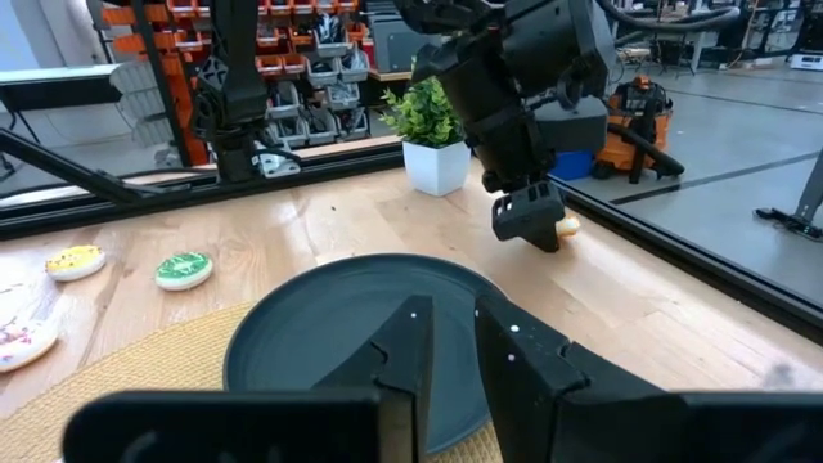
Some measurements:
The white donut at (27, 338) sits 36.4 centimeters from the gripper's fingertips.
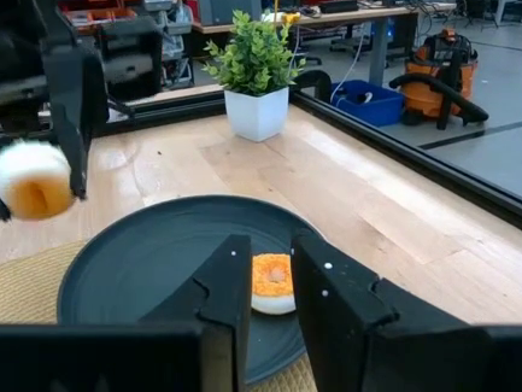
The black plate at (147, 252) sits 23.8 centimeters from the gripper's fingertips.
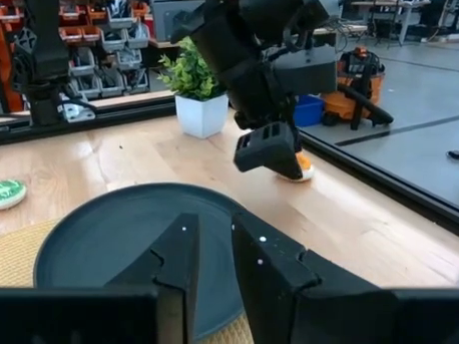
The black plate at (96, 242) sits 22.8 centimeters from the gripper's fingertips.
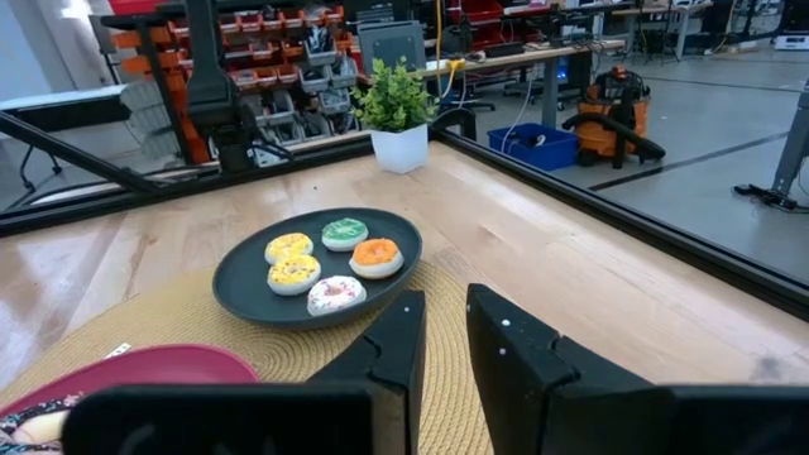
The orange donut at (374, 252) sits 27.5 centimeters from the gripper's fingertips.
